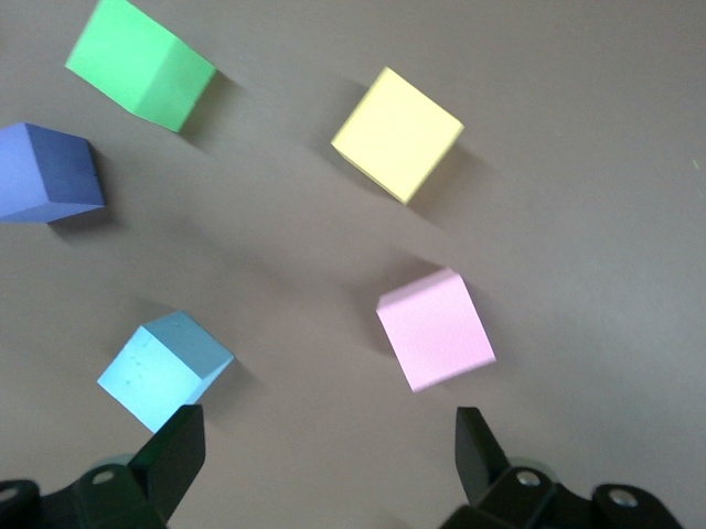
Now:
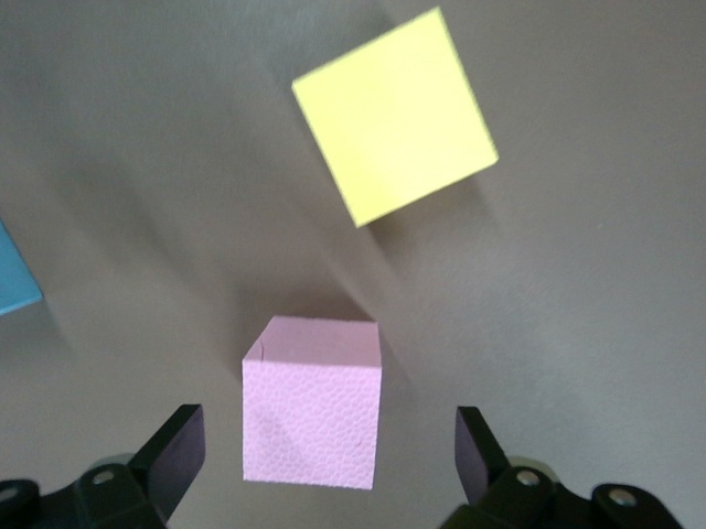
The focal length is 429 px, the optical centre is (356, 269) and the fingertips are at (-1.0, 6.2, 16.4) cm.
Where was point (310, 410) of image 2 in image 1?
[433, 326]
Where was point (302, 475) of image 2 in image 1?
[447, 368]
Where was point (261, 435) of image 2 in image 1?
[410, 355]
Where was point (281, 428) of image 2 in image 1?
[420, 345]
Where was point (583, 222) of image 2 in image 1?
[545, 136]
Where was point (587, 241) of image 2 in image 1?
[556, 146]
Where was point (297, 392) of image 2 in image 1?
[419, 318]
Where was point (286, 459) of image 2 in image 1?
[432, 363]
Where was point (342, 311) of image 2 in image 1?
[422, 271]
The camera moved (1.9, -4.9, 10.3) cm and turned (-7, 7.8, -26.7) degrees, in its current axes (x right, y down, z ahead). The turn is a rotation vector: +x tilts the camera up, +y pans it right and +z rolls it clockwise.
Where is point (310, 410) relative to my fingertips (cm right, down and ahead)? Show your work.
In image 1: (433, 326)
Lens distortion: small
Corrected for the turn = (433, 326) rotated by (7, -7.8, 26.7) degrees = (354, 289)
Parallax in y = 289 - 410 = -121 px
Pixels from centre = 289 - 269 = 20 px
Depth = (focal length × move down - pixels from centre × move ahead) / parallax = (429 × (-4.9) - 20 × 10.3) / (-121) = (-2102.1 - 206) / (-121) = -2308.1 / (-121) = 19.1 cm
Right of the camera = (x - centre x) × depth / focal length = (310 - 356) × 19.1 / 429 = -2.0 cm
Down from the camera = (y - centre y) × depth / focal length = (410 - 269) × 19.1 / 429 = 6.3 cm
From the fingertips = (right, down, depth) - fingertips = (-2.0, 6.3, 19.1) - (-1.0, 6.2, 16.4) = (-1.0, 0.1, 2.7) cm
Between the fingers? no
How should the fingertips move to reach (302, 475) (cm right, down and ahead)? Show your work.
In image 1: (447, 368)
Lens distortion: small
Corrected for the turn = (447, 368) rotated by (7, -7.8, 26.7) degrees = (348, 331)
Parallax in y = 331 - 475 = -144 px
Pixels from centre = 331 - 269 = 62 px
Depth = (focal length × move down - pixels from centre × move ahead) / parallax = (429 × (-4.9) - 62 × 10.3) / (-144) = (-2102.1 - 638.6) / (-144) = -2740.7 / (-144) = 19.0 cm
Right of the camera = (x - centre x) × depth / focal length = (302 - 356) × 19.0 / 429 = -2.4 cm
Down from the camera = (y - centre y) × depth / focal length = (475 - 269) × 19.0 / 429 = 9.1 cm
From the fingertips = (right, down, depth) - fingertips = (-2.4, 9.1, 19.0) - (-1.0, 6.2, 16.4) = (-1.4, 2.9, 2.6) cm
Between the fingers? no
